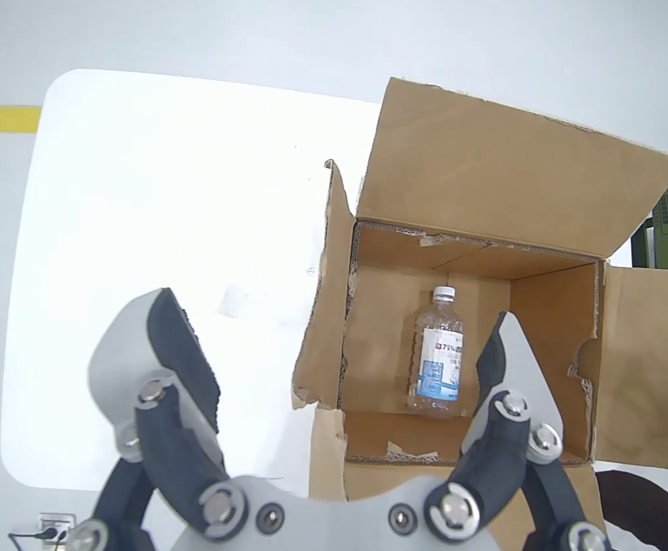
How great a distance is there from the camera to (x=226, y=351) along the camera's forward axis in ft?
1.405

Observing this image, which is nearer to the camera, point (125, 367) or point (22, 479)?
point (125, 367)

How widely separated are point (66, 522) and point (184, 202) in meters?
1.105

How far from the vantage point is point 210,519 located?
0.051m

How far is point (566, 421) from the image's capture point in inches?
13.72

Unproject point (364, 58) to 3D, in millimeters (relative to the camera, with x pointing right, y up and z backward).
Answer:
(118, 839, -1234)

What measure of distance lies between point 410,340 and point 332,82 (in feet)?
3.635

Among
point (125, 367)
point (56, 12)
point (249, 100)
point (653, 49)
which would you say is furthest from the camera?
point (653, 49)

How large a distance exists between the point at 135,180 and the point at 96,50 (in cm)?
107.0

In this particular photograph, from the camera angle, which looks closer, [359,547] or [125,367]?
[359,547]

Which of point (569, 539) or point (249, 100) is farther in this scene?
point (249, 100)

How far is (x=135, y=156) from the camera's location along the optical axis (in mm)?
450

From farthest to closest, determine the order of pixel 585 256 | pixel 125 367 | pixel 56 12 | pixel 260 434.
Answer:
pixel 56 12 > pixel 260 434 > pixel 585 256 > pixel 125 367

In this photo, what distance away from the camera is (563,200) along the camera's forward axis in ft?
0.978

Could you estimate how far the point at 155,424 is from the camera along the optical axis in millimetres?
71

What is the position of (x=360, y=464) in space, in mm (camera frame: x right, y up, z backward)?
(24, -177, -275)

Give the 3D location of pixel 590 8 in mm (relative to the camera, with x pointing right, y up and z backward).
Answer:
(1299, 1368, -1491)

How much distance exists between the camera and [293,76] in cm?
117.7

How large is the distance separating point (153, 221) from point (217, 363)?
0.219 metres

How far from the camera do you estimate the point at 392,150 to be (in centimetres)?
27.0

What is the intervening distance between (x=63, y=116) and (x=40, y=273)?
8.98 inches

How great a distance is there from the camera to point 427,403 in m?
0.397

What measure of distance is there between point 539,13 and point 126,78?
184.6cm
